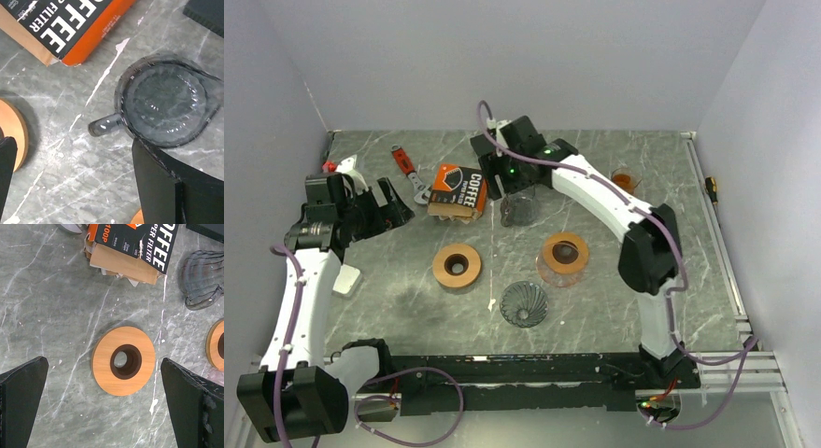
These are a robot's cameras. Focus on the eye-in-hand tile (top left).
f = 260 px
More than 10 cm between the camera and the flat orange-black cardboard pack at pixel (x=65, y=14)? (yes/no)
yes
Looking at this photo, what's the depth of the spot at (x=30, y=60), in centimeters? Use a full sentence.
The camera sees the spot at (x=30, y=60) at a depth of 34.1 cm.
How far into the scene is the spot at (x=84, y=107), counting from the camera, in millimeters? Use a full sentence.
The range from the camera to the spot at (x=84, y=107) is 335 mm.
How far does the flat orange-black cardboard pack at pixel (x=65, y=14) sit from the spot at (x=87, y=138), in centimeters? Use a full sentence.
The spot at (x=87, y=138) and the flat orange-black cardboard pack at pixel (x=65, y=14) sit about 15.5 cm from each other.
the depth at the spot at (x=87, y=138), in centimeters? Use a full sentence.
Relative to the camera, the spot at (x=87, y=138) sits at a depth of 33.8 cm.
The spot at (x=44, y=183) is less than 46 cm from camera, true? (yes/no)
yes
